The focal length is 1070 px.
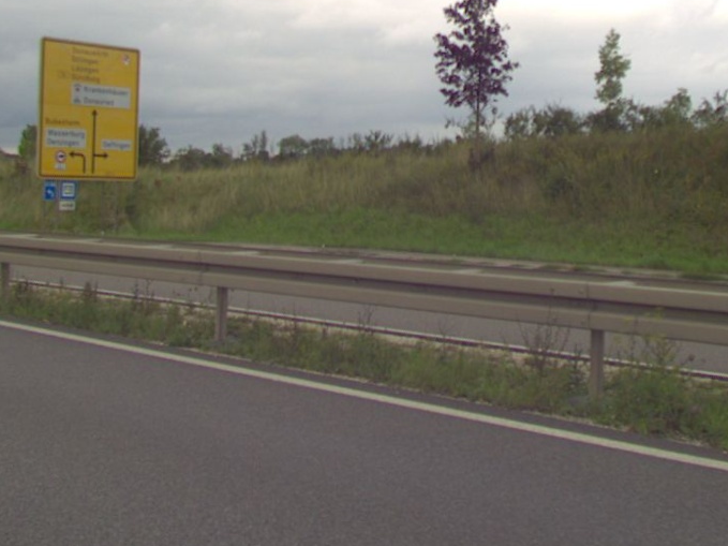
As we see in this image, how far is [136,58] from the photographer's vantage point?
123 feet

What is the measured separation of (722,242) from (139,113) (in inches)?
760

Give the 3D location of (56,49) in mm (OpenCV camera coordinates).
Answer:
(-9652, -6819, 33379)

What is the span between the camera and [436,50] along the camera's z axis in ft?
101

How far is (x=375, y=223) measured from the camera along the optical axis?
1244 inches

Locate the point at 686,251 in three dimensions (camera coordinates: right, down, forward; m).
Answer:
(7.56, -0.49, 24.97)

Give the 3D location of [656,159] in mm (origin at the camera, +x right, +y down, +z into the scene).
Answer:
(7916, -2982, 28515)

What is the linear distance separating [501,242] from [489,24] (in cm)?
702

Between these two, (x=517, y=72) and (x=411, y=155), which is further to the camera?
(x=411, y=155)

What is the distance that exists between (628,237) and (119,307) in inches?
667

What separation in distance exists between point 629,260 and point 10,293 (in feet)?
50.8

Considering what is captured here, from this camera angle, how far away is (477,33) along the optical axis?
31110 mm

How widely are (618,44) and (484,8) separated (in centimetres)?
599

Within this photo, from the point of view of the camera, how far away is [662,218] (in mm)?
26227

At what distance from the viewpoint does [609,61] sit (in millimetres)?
34639

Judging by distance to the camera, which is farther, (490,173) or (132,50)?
(132,50)

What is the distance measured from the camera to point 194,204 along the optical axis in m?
37.1

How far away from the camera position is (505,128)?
3591cm

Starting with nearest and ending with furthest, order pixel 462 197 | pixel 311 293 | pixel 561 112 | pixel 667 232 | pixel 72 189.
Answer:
1. pixel 311 293
2. pixel 667 232
3. pixel 462 197
4. pixel 72 189
5. pixel 561 112

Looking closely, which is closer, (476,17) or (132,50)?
(476,17)

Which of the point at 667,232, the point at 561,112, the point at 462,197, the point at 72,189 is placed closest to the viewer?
the point at 667,232

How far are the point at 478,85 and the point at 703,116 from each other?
23.9 feet

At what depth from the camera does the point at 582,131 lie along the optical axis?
114 ft
